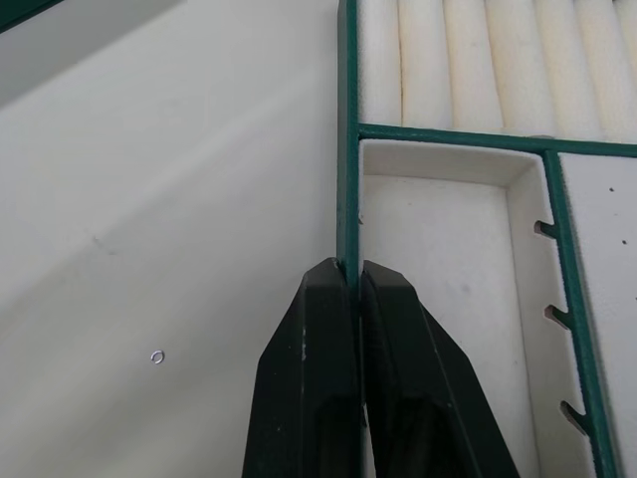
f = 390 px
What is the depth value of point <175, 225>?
11.2 centimeters

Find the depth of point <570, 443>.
8.7 centimeters

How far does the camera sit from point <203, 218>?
11.3 centimeters

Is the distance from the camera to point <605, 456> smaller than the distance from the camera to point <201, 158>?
yes

